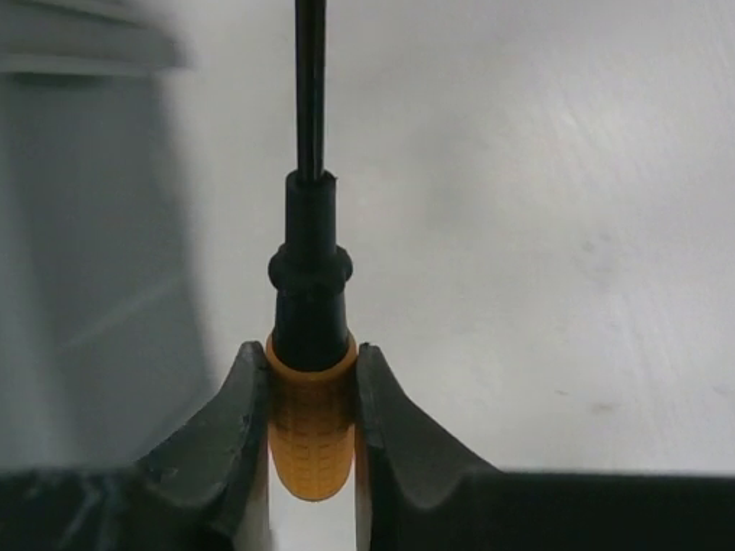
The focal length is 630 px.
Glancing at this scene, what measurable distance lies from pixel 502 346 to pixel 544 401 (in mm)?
41

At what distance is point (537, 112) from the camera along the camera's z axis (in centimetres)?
32.5

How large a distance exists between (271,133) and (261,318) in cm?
11.0

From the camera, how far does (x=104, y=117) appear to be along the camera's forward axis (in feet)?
0.921

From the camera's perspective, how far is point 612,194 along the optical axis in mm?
330

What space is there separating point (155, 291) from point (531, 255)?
201mm

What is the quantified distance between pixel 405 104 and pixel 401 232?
2.70 inches

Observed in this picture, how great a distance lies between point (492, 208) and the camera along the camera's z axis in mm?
341

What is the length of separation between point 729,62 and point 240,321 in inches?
11.42

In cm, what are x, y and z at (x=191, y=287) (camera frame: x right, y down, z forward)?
(-10.7, 0.7, 37.1)

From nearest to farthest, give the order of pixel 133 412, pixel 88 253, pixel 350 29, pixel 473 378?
pixel 88 253 → pixel 133 412 → pixel 350 29 → pixel 473 378

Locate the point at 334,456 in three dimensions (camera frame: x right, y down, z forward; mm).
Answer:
(-7, 40, 139)

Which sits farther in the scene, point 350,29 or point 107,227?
point 350,29

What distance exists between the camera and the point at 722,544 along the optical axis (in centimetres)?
3.3

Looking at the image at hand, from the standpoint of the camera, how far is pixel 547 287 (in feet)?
1.137

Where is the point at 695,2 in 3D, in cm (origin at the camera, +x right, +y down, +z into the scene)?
(15.4, -12.9, 30.4)

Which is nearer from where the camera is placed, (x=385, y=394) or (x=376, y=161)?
(x=385, y=394)

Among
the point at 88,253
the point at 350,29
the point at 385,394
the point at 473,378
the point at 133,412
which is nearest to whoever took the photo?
the point at 385,394

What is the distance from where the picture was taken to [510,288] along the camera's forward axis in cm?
35.0

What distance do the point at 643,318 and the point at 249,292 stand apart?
221 mm

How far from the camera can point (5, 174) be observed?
8.24 inches

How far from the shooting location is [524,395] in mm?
365

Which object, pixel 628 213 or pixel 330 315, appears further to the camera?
pixel 628 213
